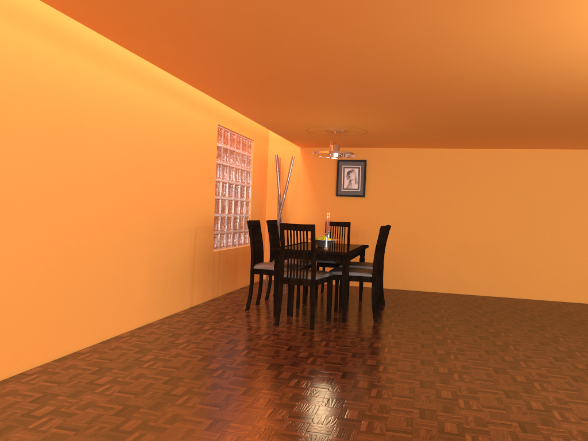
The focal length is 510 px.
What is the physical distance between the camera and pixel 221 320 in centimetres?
406

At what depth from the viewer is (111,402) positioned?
2291 millimetres

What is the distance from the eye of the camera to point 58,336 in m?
2.90

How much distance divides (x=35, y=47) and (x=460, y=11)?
2093 mm

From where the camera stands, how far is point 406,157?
242 inches

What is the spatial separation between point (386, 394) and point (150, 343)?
1.59 metres

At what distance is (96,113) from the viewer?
10.3 ft

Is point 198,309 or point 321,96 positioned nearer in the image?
point 321,96

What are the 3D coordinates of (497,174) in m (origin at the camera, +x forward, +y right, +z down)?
(5.90, 2.36, -0.53)

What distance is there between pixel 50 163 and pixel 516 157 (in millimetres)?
4972

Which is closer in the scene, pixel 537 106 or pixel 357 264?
pixel 537 106

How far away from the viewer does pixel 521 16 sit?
2060 millimetres

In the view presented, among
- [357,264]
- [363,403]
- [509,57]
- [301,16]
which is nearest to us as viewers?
[301,16]

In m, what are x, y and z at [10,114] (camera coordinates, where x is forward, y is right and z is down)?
(2.49, -1.39, -0.52)

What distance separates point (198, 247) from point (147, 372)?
2.03 meters

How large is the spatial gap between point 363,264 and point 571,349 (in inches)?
74.0

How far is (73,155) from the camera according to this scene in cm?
296

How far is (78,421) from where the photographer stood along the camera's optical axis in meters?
2.07

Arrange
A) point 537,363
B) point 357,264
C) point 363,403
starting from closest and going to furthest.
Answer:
point 363,403 < point 537,363 < point 357,264

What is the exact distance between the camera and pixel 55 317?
2872 mm

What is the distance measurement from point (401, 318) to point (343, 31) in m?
2.83

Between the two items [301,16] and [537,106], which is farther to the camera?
[537,106]

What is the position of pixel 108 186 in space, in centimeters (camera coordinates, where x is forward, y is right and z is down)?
(330, -120, -22)
